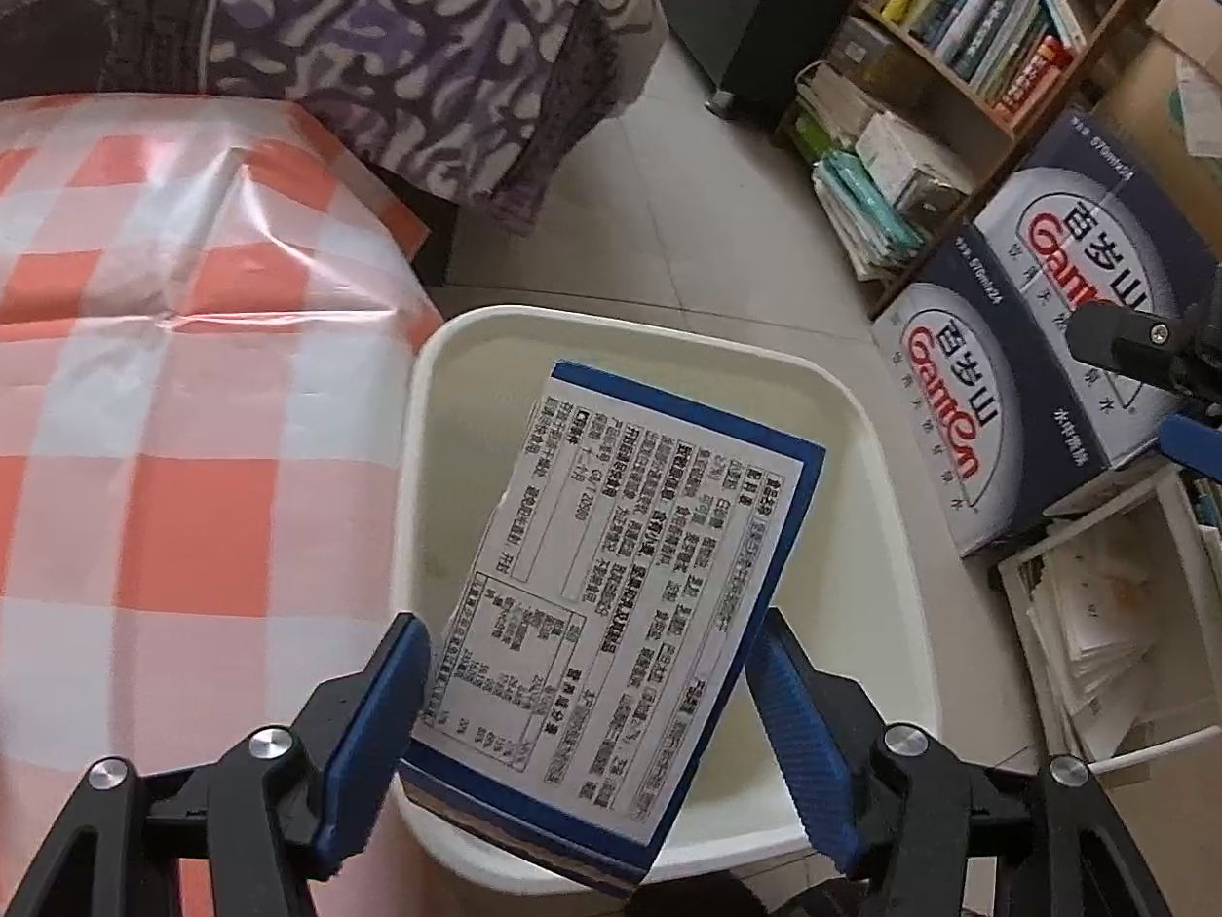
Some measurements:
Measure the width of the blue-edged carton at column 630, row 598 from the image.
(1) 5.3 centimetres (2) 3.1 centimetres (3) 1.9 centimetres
1
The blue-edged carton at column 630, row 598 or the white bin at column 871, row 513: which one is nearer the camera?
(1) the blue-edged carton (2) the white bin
1
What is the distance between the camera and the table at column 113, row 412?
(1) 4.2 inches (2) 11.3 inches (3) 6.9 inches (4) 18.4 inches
3
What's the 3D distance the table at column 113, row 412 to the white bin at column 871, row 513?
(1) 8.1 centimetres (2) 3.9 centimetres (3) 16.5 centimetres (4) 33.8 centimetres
4
